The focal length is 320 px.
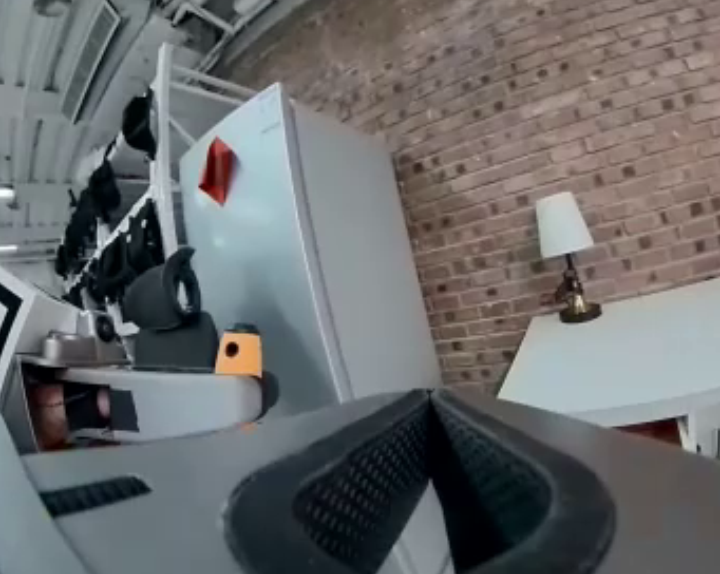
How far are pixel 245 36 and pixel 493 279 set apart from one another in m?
2.098

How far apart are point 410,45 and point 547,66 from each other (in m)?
0.592

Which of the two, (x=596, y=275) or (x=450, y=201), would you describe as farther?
(x=450, y=201)

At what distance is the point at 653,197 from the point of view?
709mm

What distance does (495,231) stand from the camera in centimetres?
105.0

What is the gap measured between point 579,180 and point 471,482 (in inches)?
43.27

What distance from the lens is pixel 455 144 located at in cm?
107.1

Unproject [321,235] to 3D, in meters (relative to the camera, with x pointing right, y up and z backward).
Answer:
(-0.096, 0.127, -0.791)

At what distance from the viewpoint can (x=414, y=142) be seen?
116.4 centimetres

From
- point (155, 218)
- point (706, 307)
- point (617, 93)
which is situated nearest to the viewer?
point (706, 307)

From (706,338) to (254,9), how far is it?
7.444 ft

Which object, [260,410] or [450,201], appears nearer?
[260,410]

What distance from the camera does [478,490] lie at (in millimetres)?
77

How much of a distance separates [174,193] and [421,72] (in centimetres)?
104.6

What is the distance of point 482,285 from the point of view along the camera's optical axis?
111.8cm

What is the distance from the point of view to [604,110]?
737mm

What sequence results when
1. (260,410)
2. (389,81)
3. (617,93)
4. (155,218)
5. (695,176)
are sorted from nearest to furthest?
(260,410) < (695,176) < (617,93) < (155,218) < (389,81)

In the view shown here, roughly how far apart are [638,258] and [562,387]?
2.055 ft

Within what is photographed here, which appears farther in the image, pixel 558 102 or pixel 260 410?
pixel 558 102

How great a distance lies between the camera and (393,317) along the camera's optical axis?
1008mm

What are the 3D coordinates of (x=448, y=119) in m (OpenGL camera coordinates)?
(0.323, 0.639, -1.063)

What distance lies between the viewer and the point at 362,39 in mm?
1215

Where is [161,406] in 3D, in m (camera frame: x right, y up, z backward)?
(-0.100, -0.061, -0.152)
